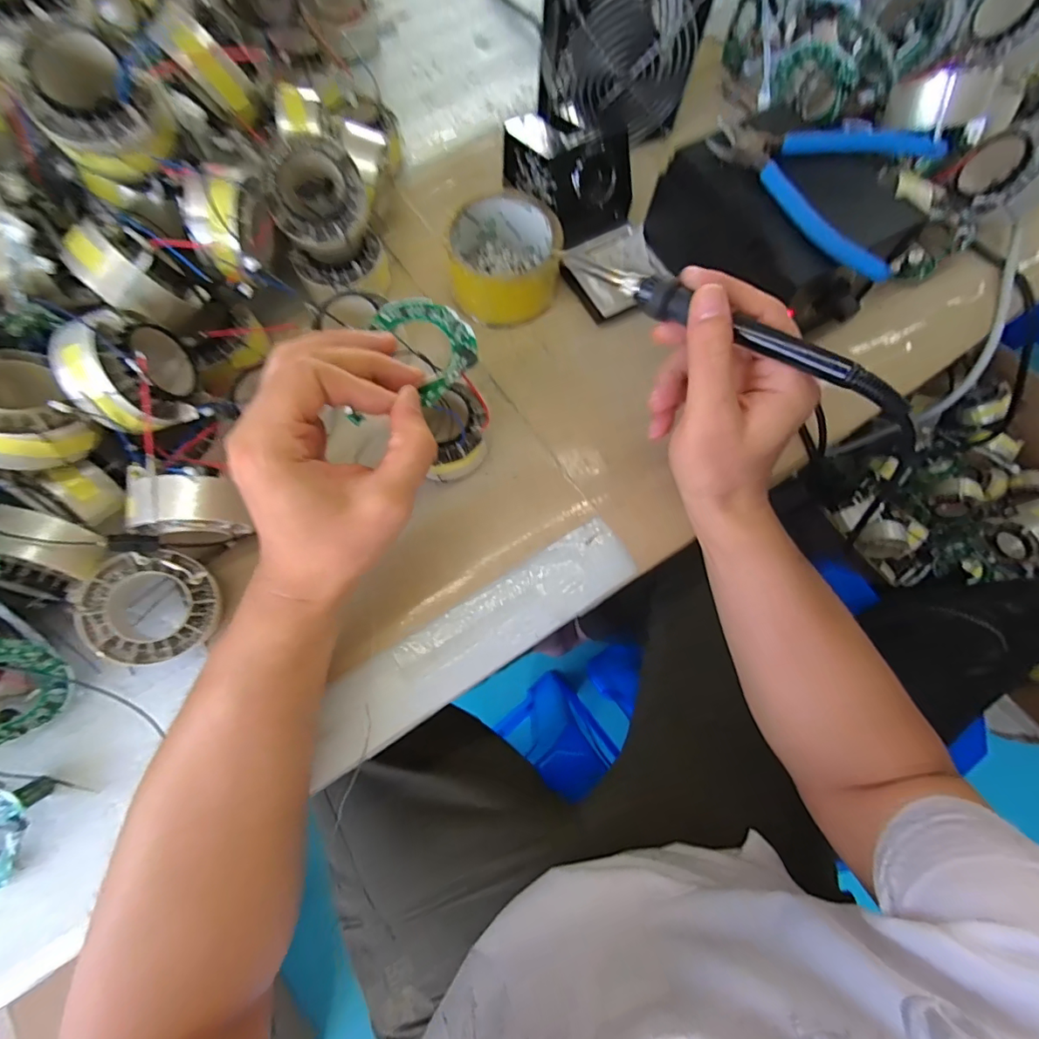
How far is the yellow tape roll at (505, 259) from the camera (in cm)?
38.2
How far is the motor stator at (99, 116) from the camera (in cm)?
27.3
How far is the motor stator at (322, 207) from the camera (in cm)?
34.4
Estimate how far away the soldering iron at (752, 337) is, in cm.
25.8
